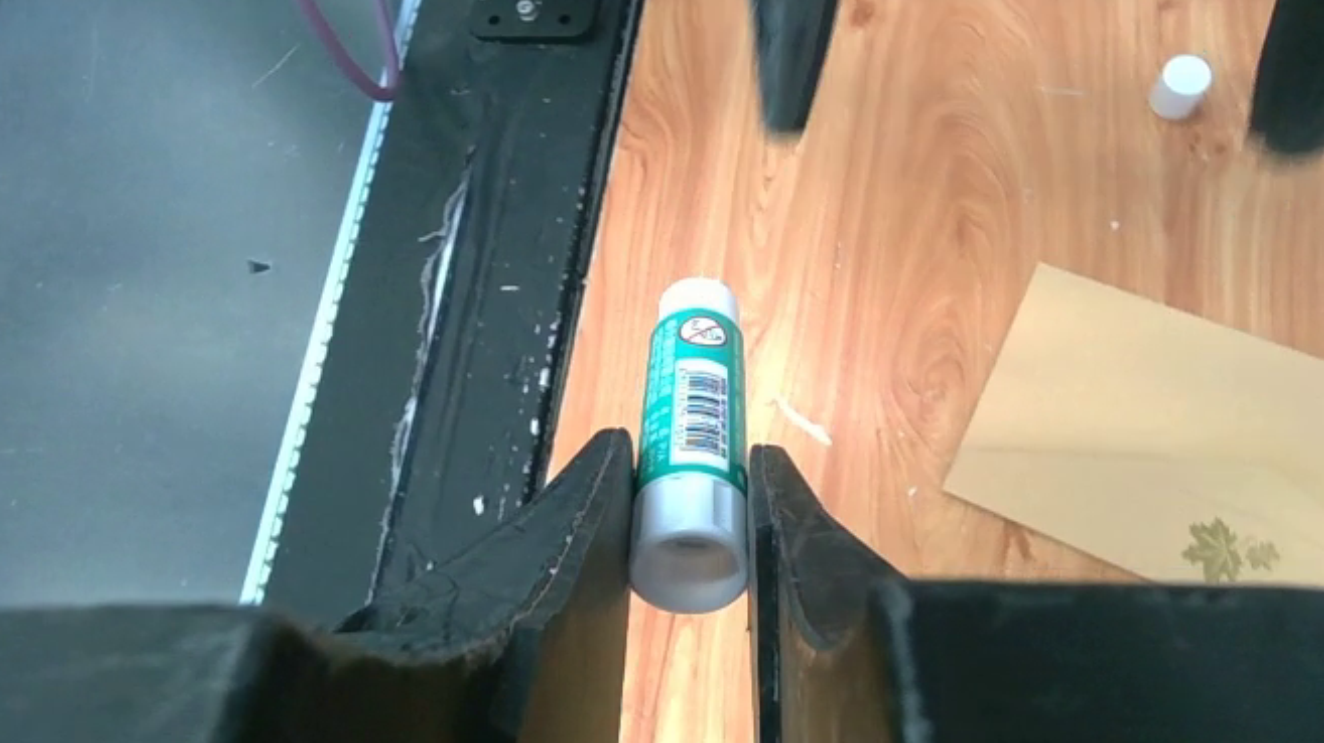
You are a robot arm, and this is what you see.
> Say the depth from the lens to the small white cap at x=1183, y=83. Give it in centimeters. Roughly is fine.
Roughly 37cm from the viewpoint.
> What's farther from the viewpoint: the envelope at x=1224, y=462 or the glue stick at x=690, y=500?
Looks like the envelope.
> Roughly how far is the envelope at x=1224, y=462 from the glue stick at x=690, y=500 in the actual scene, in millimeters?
The distance is about 290mm.
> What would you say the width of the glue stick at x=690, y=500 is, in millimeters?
Something like 18mm.
